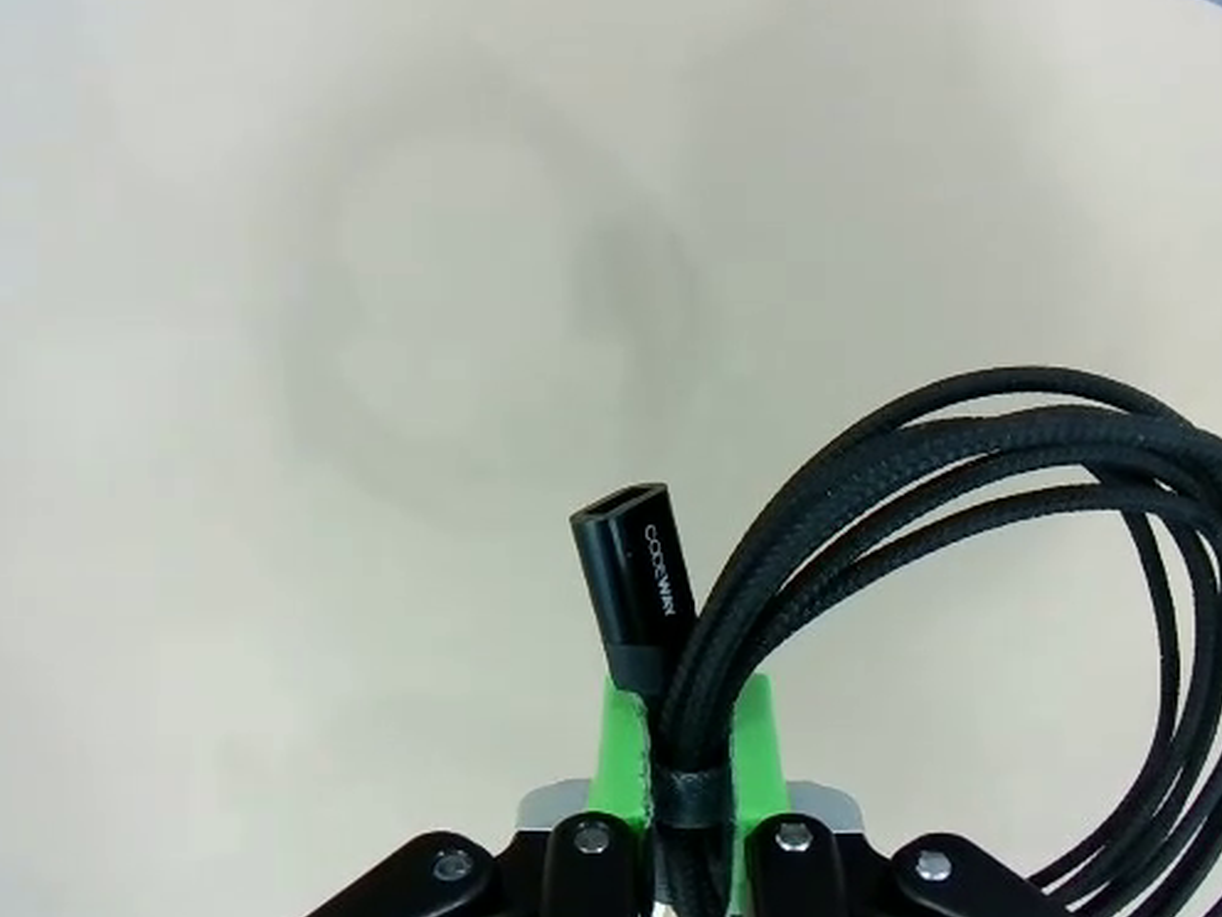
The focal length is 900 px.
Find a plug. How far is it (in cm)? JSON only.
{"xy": [631, 582], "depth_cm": 13.7}
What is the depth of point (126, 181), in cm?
26.5
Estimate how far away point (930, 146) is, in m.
0.292
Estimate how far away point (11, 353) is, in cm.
26.9
